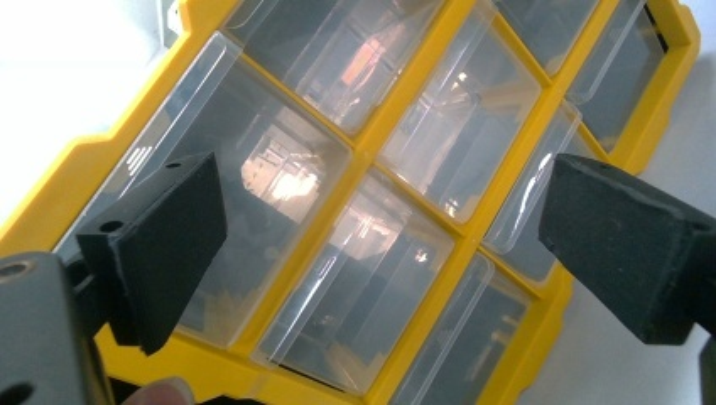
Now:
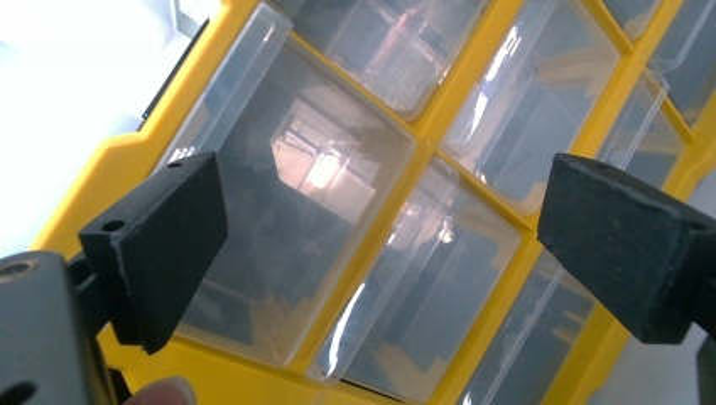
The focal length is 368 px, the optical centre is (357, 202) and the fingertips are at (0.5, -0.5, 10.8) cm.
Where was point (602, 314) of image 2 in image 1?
[533, 318]
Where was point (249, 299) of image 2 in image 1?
[206, 292]
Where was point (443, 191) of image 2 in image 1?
[383, 199]
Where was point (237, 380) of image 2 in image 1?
[184, 358]
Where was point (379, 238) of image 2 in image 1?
[319, 237]
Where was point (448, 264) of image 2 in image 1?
[389, 264]
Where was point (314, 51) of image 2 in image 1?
[269, 76]
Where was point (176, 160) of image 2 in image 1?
[135, 156]
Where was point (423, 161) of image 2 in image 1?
[361, 170]
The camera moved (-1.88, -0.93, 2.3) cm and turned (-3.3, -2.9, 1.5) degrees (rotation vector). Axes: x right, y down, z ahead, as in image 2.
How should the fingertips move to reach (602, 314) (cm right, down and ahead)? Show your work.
Same point in image 1: (533, 318)
Lens distortion: small
With the camera's turn undone = (533, 318) rotated by (3.3, 2.9, -1.5) degrees = (556, 293)
Disparity in x = 556 - 602 = -46 px
Pixels from centre = 556 - 357 = 199 px
Depth = (focal length * move right - pixels from centre * move ahead) / disparity = (368 * (-1.88) - 199 * 2.3) / (-46) = (-691.84 - 457.7) / (-46) = -1149.54 / (-46) = 25.0 cm
Right of the camera: about 16.8 cm
Down from the camera: about 7.7 cm
Offset = (right, down, depth) - fingertips = (16.8, 7.7, 25.0) - (0.5, -0.5, 10.8) = (16.3, 8.2, 14.2) cm
If I closed now, would that point be between the fingertips? no
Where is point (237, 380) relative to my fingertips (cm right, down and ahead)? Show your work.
Same point in image 1: (184, 358)
Lens distortion: small
With the camera's turn undone = (184, 358) rotated by (3.3, 2.9, -1.5) degrees = (213, 335)
Disparity in y = 335 - 380 = -45 px
Pixels from centre = 335 - 202 = 133 px
Depth = (focal length * move down - pixels from centre * move ahead) / disparity = (368 * (-0.93) - 133 * 2.3) / (-45) = (-342.24 - 305.9) / (-45) = -648.14 / (-45) = 14.4 cm
Right of the camera = (x - centre x) * depth / focal length = (237 - 357) * 14.4 / 368 = -4.7 cm
Down from the camera = (y - centre y) * depth / focal length = (380 - 202) * 14.4 / 368 = 7.0 cm
Offset = (right, down, depth) - fingertips = (-4.7, 7.0, 14.4) - (0.5, -0.5, 10.8) = (-5.2, 7.5, 3.6) cm
If I closed now, would that point be between the fingertips? no
